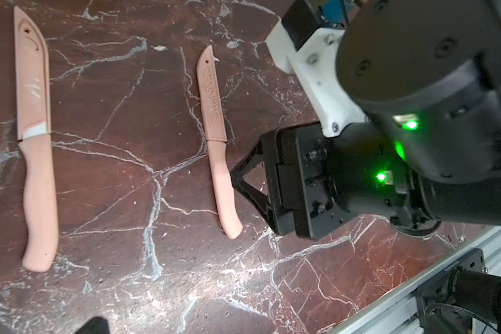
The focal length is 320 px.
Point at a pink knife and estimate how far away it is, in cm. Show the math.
Pixel: (33, 100)
Opposite edges: (32, 21), (41, 271)
Apparent span = √((41 − 32)² + (271 − 21)²) = 250 px
Actual span ≈ 16.4 cm
Depth = focal length × actual span / apparent span = 320 × 16.4 / 250 = 21.0 cm
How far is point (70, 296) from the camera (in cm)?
23.2
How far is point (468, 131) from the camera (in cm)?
9.9
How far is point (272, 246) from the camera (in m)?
0.333
